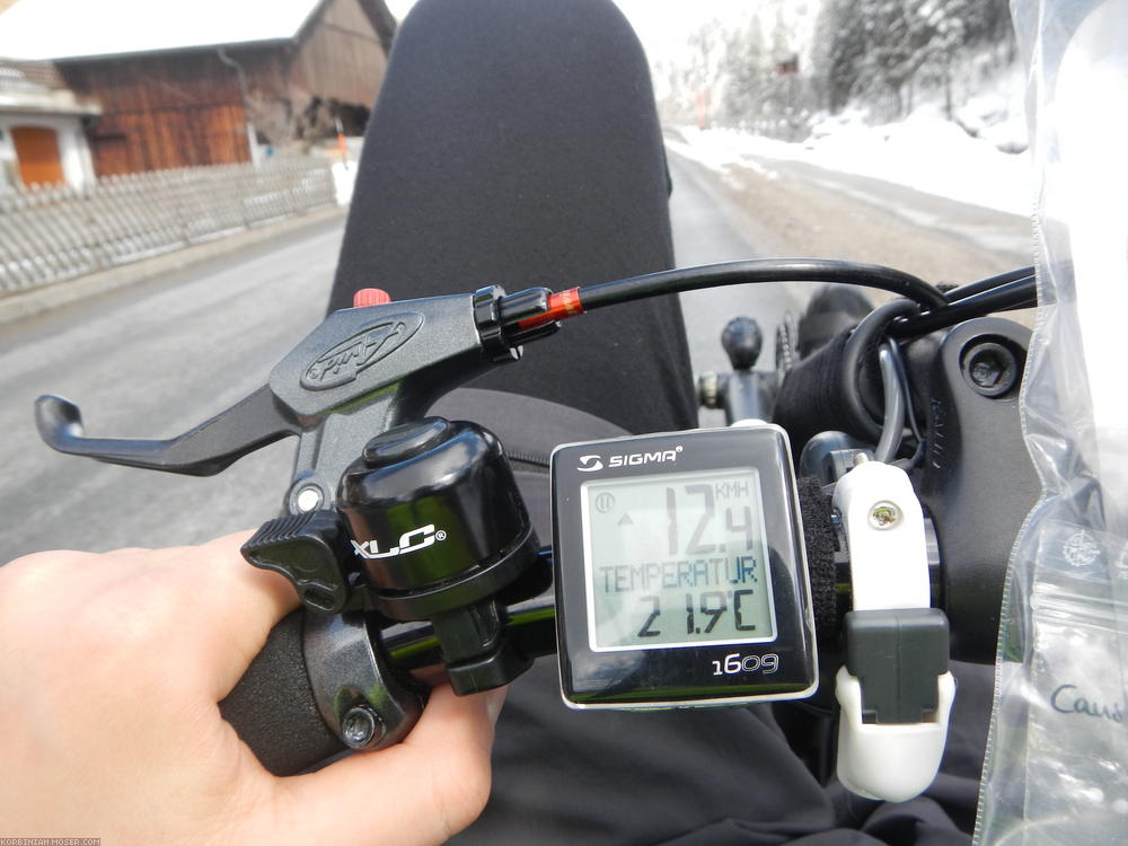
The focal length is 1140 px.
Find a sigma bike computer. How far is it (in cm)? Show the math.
Location: (680, 571)
Endpoints: (660, 435), (703, 704)
Span in pixels = sqrt((703 - 660)^2 + (704 - 435)^2) = 272 px
Actual span ≈ 5.2 cm
Distance = focal length * actual span / span in pixels = 1140 * 5.2 / 272 = 21.8 cm
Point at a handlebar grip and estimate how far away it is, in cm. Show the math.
Location: (281, 705)
Endpoints: (271, 629), (290, 774)
Span in pixels = sqrt((290 - 271)^2 + (774 - 629)^2) = 146 px
Actual span ≈ 3.0 cm
Distance = focal length * actual span / span in pixels = 1140 * 3.0 / 146 = 23.4 cm
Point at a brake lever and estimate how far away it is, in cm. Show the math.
Location: (324, 390)
Endpoints: (58, 449), (545, 305)
Span in pixels = sqrt((545 - 58)^2 + (449 - 305)^2) = 508 px
Actual span ≈ 11.2 cm
Distance = focal length * actual span / span in pixels = 1140 * 11.2 / 508 = 25.1 cm
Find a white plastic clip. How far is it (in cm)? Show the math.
Location: (878, 590)
Endpoints: (878, 461), (891, 800)
Span in pixels = sqrt((891 - 878)^2 + (800 - 461)^2) = 339 px
Actual span ≈ 6.4 cm
Distance = focal length * actual span / span in pixels = 1140 * 6.4 / 339 = 21.5 cm
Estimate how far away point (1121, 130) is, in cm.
20.8
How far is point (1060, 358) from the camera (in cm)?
21.0
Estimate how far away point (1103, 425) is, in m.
0.203
